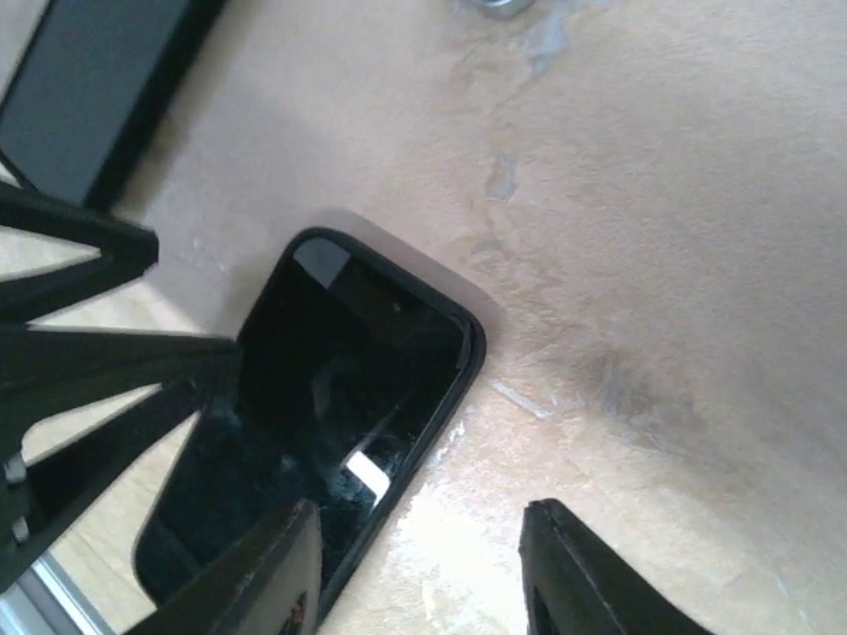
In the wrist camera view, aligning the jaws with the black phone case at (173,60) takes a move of 0.095 meters to the left and 0.075 meters up.
